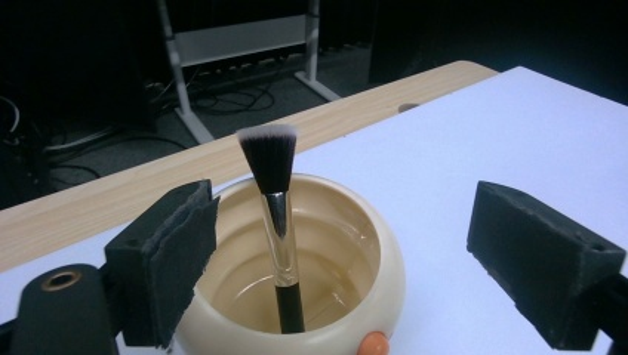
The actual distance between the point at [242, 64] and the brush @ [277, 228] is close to 216.6cm.
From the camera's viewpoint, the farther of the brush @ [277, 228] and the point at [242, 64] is the point at [242, 64].
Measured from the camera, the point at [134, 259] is 6.1cm away.
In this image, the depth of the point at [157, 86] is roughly 183.4cm.
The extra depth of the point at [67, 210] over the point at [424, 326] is 8.4cm.
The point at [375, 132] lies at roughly 39.2cm from the camera.
